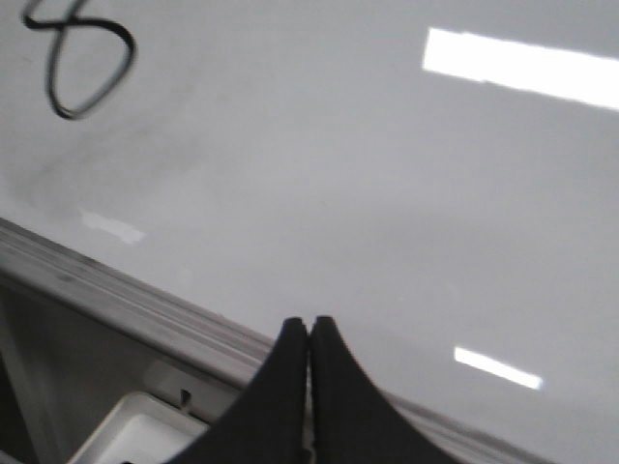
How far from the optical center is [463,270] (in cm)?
16.4

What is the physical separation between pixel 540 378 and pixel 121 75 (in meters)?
0.200

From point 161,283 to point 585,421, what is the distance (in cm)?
15.5

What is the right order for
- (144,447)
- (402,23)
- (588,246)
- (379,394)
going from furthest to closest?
(144,447), (402,23), (588,246), (379,394)

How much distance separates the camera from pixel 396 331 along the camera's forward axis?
0.165 metres

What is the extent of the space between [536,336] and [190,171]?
0.460ft

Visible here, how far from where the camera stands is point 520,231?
0.162 meters

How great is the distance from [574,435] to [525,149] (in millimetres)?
94

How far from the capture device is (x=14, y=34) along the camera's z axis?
224 millimetres

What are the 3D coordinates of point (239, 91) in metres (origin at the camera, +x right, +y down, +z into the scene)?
(-0.030, -0.053, 0.193)

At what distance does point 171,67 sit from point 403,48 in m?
0.097

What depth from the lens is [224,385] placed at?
172mm

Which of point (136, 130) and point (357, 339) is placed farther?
point (136, 130)

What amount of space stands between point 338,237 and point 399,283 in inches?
1.10

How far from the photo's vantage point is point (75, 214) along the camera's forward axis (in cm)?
19.9

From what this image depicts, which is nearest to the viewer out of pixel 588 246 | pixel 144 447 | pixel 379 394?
pixel 379 394

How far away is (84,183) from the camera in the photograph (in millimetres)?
201

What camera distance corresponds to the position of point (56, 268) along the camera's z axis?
0.637ft

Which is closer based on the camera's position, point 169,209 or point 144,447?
point 169,209

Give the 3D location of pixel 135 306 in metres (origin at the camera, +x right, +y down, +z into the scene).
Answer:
(-0.069, 0.033, 0.184)

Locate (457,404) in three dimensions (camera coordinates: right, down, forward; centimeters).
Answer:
(4.8, 6.0, 15.8)

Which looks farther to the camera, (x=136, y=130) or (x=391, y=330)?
(x=136, y=130)

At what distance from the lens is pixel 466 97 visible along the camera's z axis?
17.2cm
